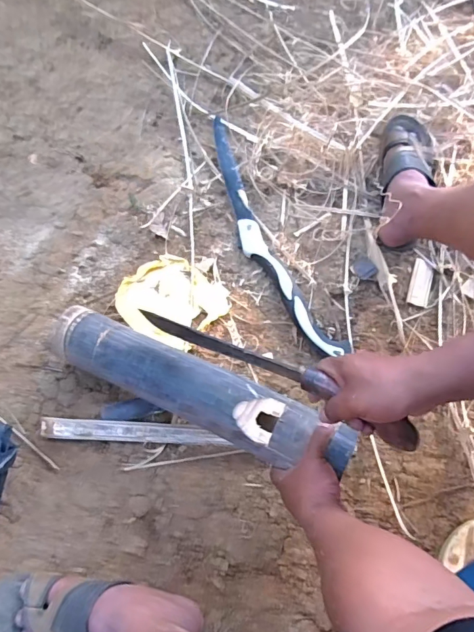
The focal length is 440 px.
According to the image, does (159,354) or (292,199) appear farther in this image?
(292,199)

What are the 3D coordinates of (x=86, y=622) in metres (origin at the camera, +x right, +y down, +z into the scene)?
(-0.182, 0.370, 0.528)

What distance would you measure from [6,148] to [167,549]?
0.874 metres

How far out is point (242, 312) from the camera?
0.780 metres

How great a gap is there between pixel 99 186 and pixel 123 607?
2.427ft

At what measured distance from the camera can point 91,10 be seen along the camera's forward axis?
1.164m

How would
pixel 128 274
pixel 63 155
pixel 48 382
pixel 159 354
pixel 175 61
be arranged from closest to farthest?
pixel 159 354, pixel 48 382, pixel 128 274, pixel 63 155, pixel 175 61

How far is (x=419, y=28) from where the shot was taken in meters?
1.079

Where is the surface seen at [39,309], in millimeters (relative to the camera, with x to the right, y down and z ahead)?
(-354, -12, 784)

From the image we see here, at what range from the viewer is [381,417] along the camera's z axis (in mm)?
422

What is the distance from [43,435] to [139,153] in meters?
0.601

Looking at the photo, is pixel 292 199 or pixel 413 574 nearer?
pixel 413 574

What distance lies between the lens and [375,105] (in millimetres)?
890

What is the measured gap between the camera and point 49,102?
1010 millimetres

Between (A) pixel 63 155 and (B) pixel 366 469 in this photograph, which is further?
(A) pixel 63 155

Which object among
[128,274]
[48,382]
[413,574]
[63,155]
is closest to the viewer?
[413,574]

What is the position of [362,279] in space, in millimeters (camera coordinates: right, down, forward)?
(230, -67, 798)

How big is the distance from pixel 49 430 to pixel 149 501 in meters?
0.185

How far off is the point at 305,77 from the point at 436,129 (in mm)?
319

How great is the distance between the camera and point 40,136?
3.148 feet

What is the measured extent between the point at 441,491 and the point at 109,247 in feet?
2.323

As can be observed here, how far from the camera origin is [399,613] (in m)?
0.250

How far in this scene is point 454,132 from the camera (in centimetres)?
87.9
